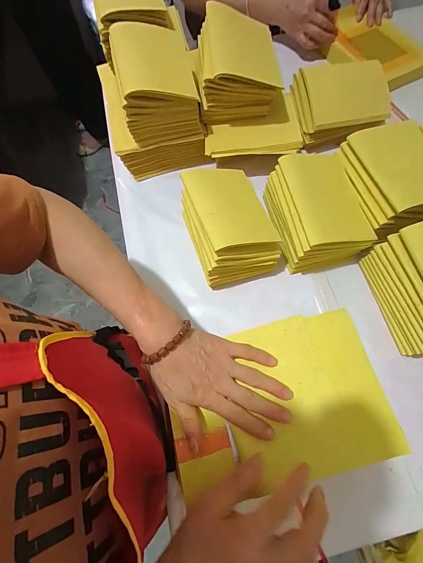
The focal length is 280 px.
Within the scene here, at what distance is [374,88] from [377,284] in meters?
0.38

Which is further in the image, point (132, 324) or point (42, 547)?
point (132, 324)

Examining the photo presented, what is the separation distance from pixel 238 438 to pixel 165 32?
64.0cm

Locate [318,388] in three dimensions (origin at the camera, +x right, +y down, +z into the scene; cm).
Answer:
(11.4, 11.4, 30.3)

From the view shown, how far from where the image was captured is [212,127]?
529 millimetres

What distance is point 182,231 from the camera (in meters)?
0.53

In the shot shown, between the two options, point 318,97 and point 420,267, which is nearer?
point 420,267

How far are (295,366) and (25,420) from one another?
0.822 ft

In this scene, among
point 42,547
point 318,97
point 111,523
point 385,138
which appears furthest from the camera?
point 318,97

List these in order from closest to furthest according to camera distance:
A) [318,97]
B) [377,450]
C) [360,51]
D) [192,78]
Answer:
1. [377,450]
2. [318,97]
3. [192,78]
4. [360,51]

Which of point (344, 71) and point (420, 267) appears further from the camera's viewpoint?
point (344, 71)

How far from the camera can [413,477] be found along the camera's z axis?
0.38 meters

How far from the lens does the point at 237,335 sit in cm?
32.7

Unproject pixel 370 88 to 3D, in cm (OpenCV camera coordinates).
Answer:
(29.5, -35.8, 52.7)

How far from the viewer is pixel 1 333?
0.559 ft

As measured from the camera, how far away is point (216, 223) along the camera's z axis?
399 mm

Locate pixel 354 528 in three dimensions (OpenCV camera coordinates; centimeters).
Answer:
(18.2, 31.4, 36.1)

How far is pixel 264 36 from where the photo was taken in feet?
1.71

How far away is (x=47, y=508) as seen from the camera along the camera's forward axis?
155 mm

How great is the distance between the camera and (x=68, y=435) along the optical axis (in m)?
0.18

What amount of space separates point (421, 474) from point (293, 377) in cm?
25.7

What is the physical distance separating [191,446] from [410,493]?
31.9 centimetres

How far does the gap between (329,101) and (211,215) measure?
341 millimetres
